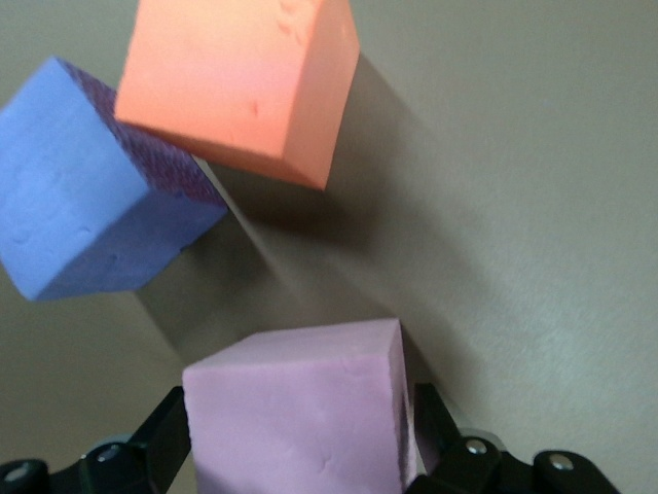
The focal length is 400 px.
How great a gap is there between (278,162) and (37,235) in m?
0.085

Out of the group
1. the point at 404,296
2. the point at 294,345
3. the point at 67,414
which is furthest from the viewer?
the point at 67,414

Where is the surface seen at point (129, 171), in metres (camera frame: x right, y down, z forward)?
(-0.064, -0.024, 0.124)

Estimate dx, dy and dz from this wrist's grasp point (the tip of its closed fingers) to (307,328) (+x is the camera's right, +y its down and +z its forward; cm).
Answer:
(0.1, -2.6, 0.5)

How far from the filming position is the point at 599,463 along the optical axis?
149 mm

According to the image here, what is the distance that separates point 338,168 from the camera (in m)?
0.170

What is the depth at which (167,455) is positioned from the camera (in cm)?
12.4

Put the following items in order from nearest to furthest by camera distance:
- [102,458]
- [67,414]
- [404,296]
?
[102,458]
[404,296]
[67,414]

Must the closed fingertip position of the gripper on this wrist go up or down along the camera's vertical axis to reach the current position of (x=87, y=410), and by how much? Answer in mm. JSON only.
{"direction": "down", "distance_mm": 19}

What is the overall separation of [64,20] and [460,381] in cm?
25.3

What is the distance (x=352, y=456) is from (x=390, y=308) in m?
0.068

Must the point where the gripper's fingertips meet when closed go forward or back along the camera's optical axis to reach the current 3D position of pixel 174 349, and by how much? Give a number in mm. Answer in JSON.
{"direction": "forward", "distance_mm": 21}

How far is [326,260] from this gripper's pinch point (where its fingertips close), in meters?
0.056

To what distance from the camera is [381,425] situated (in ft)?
0.353

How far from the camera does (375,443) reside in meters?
0.108

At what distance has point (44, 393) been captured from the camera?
0.650ft

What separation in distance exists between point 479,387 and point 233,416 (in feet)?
0.320

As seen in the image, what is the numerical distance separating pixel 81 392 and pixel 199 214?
0.373ft

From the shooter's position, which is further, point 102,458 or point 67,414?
point 67,414

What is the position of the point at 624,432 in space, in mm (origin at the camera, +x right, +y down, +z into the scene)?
(110, 69, 147)

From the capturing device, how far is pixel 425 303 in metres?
0.162

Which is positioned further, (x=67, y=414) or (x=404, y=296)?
(x=67, y=414)

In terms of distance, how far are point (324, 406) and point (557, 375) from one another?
9.9cm

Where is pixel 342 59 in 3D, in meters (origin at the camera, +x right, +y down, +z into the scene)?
(0.004, -0.069, 0.145)

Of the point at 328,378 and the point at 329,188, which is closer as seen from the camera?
the point at 328,378

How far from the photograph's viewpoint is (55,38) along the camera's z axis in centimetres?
19.9

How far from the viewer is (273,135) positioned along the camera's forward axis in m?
0.112
